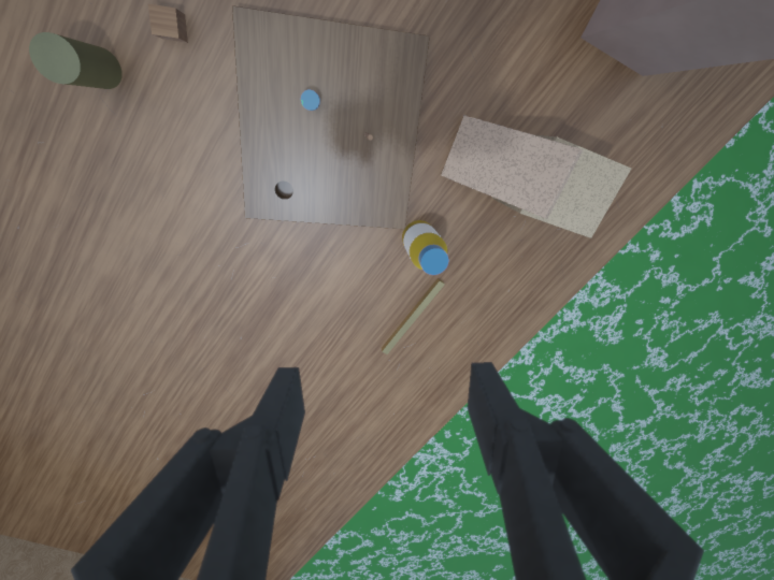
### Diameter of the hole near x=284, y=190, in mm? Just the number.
20

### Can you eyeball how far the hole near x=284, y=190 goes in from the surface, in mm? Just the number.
18

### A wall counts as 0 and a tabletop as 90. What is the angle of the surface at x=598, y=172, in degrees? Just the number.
90

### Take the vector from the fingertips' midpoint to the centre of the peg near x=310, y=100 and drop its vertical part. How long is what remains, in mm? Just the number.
120

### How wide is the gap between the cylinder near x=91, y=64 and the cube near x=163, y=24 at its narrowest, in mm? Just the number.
49

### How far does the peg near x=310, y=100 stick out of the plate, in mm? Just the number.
17

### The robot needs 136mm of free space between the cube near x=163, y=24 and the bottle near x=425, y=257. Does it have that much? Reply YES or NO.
YES.

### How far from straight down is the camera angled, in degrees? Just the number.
26

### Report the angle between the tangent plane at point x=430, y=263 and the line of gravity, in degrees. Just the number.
90

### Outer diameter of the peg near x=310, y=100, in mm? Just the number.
18

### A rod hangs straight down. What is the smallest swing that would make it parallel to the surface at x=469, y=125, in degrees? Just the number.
40

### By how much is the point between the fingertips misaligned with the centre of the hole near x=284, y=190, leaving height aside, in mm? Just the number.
82

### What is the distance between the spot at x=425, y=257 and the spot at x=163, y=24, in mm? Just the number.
323

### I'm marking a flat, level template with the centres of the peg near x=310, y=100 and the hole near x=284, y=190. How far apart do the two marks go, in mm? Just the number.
96

